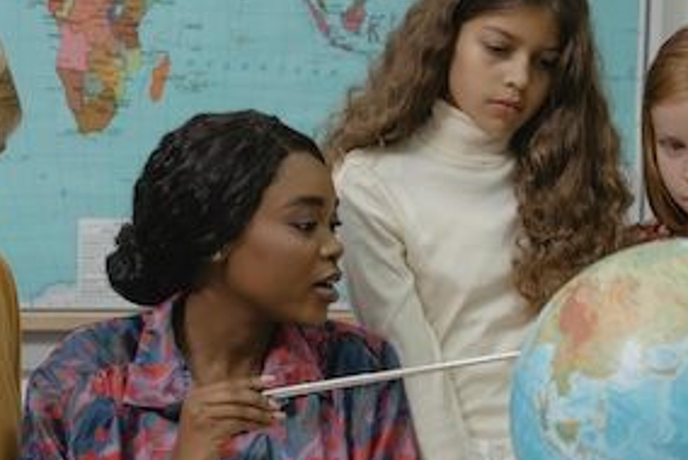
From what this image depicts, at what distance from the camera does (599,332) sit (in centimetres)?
137

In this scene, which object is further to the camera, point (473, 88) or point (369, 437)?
point (473, 88)

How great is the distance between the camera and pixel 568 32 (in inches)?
87.8

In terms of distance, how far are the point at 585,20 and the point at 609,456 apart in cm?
102

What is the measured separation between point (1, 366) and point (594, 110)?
85cm

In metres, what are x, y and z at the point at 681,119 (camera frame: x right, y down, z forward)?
(0.43, -0.14, 2.09)

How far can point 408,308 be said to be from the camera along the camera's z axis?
2073 mm

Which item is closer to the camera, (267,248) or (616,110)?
(267,248)

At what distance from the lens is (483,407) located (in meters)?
2.07

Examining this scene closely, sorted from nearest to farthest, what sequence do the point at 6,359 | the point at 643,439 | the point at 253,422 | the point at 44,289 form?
the point at 643,439 → the point at 253,422 → the point at 6,359 → the point at 44,289

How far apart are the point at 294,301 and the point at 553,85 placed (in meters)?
0.57

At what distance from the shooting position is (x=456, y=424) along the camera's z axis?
78.0 inches

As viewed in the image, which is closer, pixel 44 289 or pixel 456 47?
pixel 456 47

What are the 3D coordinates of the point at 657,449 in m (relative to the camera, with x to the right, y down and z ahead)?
(0.25, 0.17, 1.32)

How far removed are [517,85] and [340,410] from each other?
544 mm

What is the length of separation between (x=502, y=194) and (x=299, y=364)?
1.48 feet

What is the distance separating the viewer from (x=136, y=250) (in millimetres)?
1948

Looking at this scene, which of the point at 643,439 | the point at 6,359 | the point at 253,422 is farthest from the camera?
the point at 6,359

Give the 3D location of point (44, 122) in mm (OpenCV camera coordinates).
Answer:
(-521, -188, 2877)

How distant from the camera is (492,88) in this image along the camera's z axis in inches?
85.9

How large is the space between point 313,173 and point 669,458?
70cm

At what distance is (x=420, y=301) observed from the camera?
2.11 metres

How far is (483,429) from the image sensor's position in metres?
2.06
